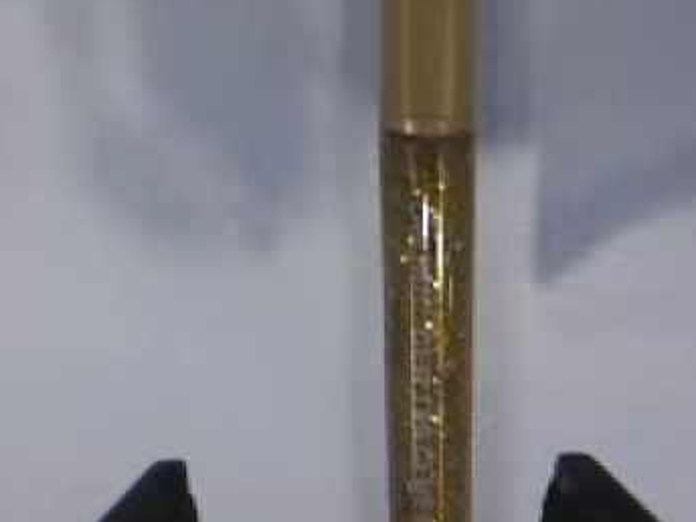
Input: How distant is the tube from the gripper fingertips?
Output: roughly 0.041 m
